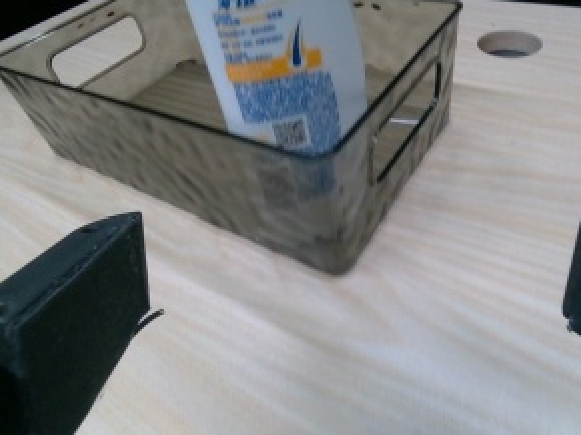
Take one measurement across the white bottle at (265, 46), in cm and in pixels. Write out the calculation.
Physical span ~ 5.6 cm
Edges: (209, 66), (352, 18)
Span in the image = sqrt((352 - 209)**2 + (66 - 18)**2) = 151 px
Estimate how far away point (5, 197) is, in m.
0.302
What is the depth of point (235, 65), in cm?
16.2
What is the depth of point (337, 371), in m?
0.181
